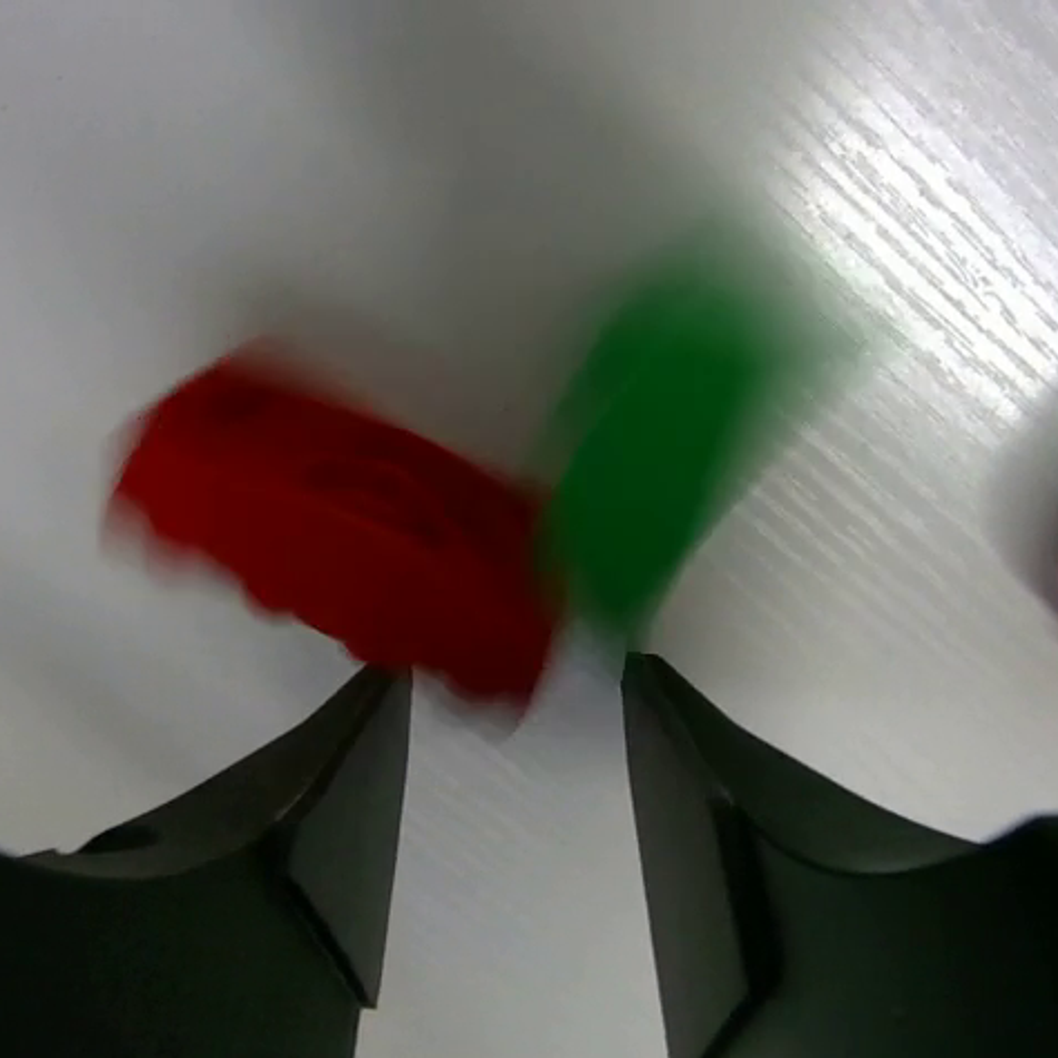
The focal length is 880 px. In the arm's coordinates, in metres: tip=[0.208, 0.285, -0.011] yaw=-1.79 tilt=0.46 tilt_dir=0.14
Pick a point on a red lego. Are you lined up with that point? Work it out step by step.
Red lego: at (349, 525)
Where the gripper would land: (521, 655)
Error right in the picture ~ -0.016 m
Error up in the picture ~ 0.036 m
Picture right, in the arm's axes = (cos(yaw), sin(yaw)) = (cos(-1.79), sin(-1.79)) = (-0.217, -0.976)
Picture up, in the arm's axes = (-sin(yaw), cos(yaw)) = (0.976, -0.217)
Move = error right * picture right + error up * picture up = -0.016 * (-0.217, -0.976) + 0.036 * (0.976, -0.217) = (0.039, 0.008) m
New position = tip + move = (0.208, 0.285) + (0.039, 0.008) = (0.247, 0.293) m
Distance to move = sqrt(0.039**2 + 0.008**2) = 0.040 m
Lined up (within 0.02 m)? 0.040 >= 0.02, so no
